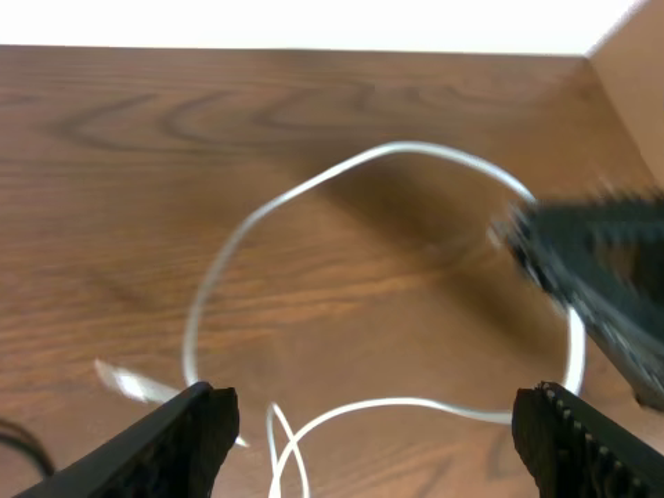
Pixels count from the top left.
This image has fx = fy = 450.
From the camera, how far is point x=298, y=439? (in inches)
Around 16.5 inches.
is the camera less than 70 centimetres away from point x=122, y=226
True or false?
true
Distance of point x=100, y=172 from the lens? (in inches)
Point x=100, y=172 sits about 18.0 inches away.
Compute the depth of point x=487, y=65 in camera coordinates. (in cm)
The depth is 72.4 centimetres.
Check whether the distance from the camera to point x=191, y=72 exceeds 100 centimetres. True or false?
false
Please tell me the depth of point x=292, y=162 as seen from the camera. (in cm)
Somewhere near 53.2 centimetres.
